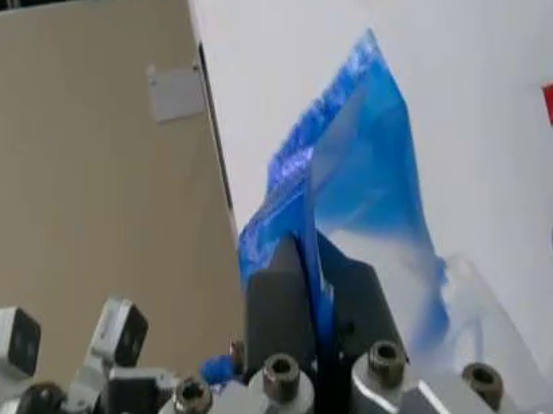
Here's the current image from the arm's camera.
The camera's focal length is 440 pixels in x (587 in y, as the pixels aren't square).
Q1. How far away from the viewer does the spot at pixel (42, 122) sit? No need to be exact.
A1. About 2.13 m.

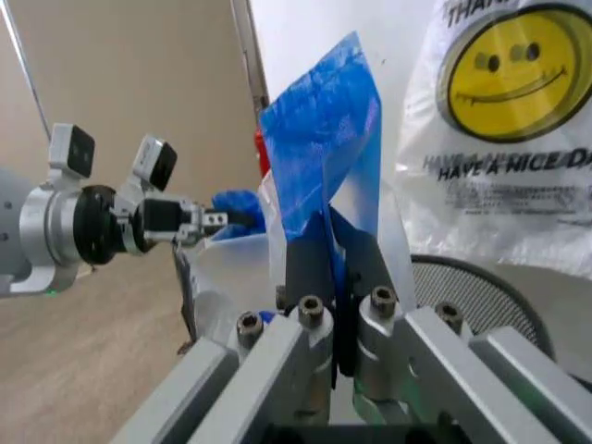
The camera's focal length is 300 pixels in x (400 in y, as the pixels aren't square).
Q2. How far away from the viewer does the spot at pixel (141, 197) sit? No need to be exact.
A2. About 0.33 m.

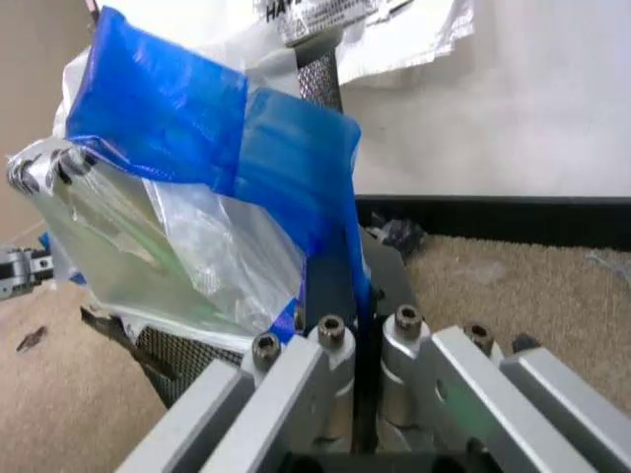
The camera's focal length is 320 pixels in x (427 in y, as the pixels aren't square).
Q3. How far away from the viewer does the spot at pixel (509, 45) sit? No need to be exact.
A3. About 0.34 m.

